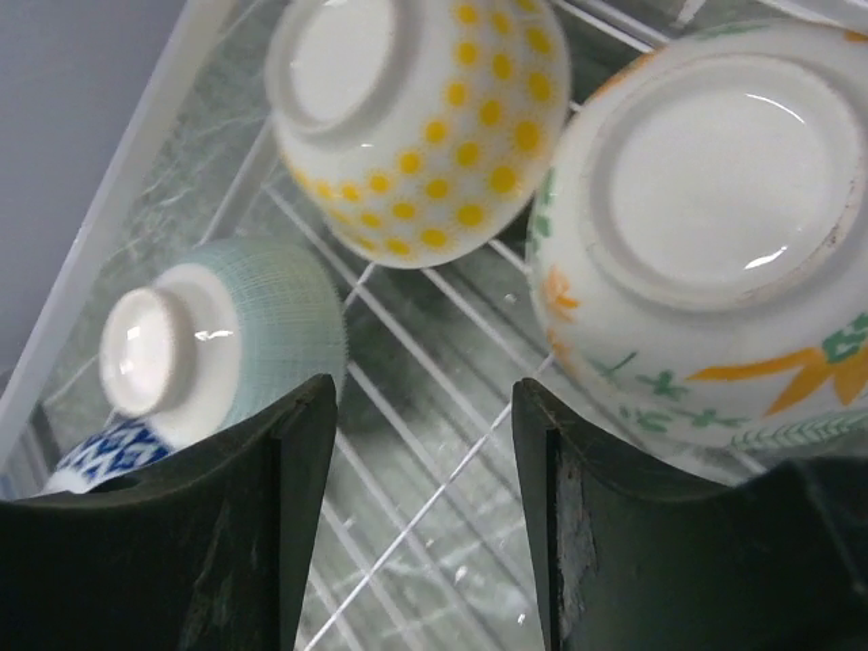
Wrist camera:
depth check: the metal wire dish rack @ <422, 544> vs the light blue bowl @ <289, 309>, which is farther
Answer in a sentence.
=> Between the metal wire dish rack @ <422, 544> and the light blue bowl @ <289, 309>, the one lying at greater depth is the metal wire dish rack.
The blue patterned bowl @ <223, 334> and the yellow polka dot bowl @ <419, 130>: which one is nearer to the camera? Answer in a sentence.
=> The blue patterned bowl @ <223, 334> and the yellow polka dot bowl @ <419, 130> differ in depth, and the closer of them is the yellow polka dot bowl.
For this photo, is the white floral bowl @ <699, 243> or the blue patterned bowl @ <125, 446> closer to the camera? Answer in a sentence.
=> Of the white floral bowl @ <699, 243> and the blue patterned bowl @ <125, 446>, the camera is closer to the white floral bowl.
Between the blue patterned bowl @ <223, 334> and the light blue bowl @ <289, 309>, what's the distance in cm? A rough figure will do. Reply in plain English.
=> Straight-line distance, the blue patterned bowl @ <223, 334> to the light blue bowl @ <289, 309>: 3 centimetres.
